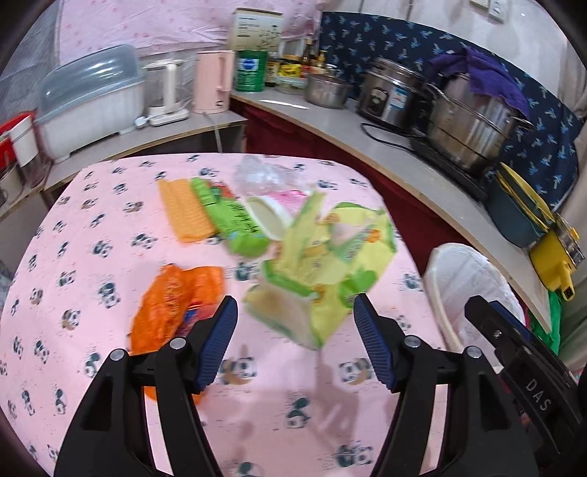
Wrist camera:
Identify whichever of the white lid at [268, 217] and the pink kettle at [215, 81] lies farther from the camera.
The pink kettle

how far apart the white lid at [268, 217] and the orange wrapper at [169, 305]
16.0 centimeters

Do you think the green packet at [231, 217] or the large yellow-green wrapper at [327, 253] is closer to the camera?
The large yellow-green wrapper

Which is the closer of the two, the rice cooker at [393, 95] or the orange wrapper at [169, 305]?
The orange wrapper

Is the counter at [330, 121] set back farther from the camera than the spot at pixel [379, 366]? (yes/no)
Yes

Do you think the spot at pixel [459, 358] or the green tin at [251, 72] is closer to the camera?
The spot at pixel [459, 358]

